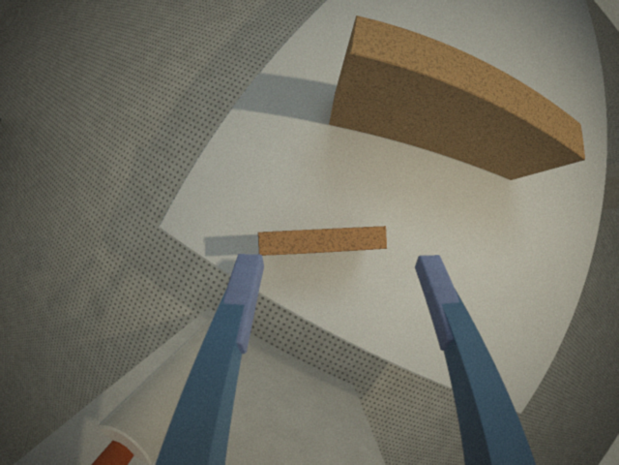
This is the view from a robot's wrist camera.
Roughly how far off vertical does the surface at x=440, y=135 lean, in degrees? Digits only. 0
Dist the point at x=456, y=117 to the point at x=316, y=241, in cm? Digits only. 14.3
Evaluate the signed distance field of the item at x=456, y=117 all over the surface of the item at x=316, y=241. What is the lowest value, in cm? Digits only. 9.3
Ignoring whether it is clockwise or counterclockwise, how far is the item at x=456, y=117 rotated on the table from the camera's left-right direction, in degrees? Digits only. 11
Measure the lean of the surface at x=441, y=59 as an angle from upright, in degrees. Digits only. 90
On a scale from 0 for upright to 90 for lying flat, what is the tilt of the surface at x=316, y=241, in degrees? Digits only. 90
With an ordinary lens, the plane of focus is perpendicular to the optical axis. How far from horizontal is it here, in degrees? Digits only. 3
